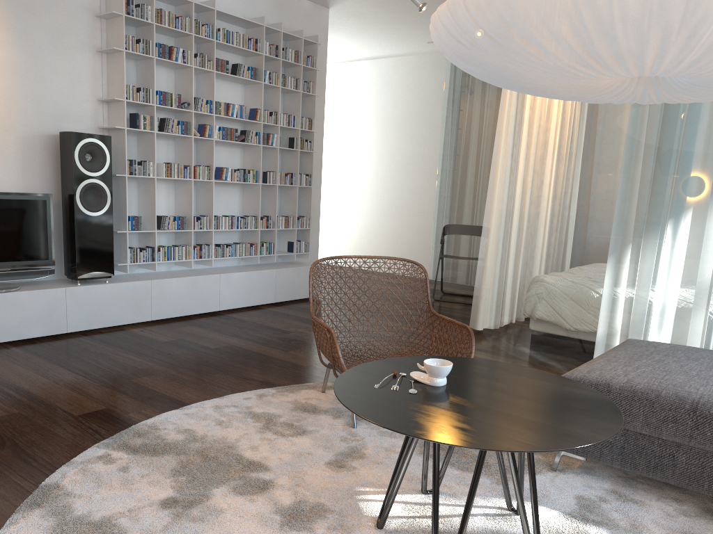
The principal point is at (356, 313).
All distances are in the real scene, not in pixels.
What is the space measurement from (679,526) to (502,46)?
1664mm

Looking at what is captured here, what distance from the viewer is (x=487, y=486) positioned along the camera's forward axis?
227 cm

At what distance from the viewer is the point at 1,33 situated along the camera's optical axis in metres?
3.82

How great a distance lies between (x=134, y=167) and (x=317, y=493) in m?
3.20

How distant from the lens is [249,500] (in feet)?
6.80

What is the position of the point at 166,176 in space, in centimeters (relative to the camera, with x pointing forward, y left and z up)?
(467, 144, 104)

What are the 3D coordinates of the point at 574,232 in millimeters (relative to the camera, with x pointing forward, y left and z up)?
(3423, -1210, 449)

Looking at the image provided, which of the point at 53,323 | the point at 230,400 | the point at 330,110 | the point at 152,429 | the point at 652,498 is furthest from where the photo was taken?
the point at 330,110

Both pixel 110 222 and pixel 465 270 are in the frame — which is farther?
pixel 110 222

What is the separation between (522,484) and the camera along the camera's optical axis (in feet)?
6.62

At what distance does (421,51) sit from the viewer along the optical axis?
7557mm

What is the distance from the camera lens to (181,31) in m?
4.55

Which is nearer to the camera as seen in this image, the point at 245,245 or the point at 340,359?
the point at 340,359

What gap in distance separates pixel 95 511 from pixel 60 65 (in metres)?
3.37

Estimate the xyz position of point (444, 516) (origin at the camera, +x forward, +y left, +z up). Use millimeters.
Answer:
(2047, -293, -676)

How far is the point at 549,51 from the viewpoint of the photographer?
176 cm

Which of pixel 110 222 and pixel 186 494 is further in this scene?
pixel 110 222

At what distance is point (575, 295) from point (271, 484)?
6.93 ft

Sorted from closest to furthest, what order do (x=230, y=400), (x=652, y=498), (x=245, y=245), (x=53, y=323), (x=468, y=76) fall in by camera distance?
(x=652, y=498) → (x=230, y=400) → (x=468, y=76) → (x=53, y=323) → (x=245, y=245)

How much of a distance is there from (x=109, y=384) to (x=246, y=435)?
3.32 ft

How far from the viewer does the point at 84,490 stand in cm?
208

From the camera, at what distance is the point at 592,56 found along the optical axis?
5.75ft

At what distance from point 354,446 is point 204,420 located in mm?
708
